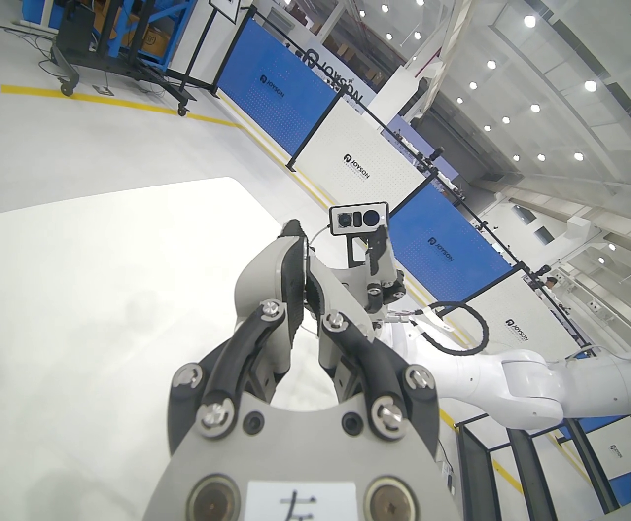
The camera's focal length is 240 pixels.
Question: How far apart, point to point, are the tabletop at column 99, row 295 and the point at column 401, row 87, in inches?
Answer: That's roughly 230.1 in.

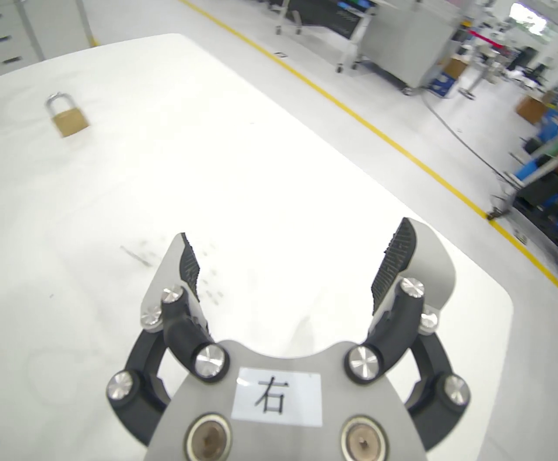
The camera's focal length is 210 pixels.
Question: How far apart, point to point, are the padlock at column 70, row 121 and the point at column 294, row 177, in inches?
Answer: That's roughly 14.4 in.

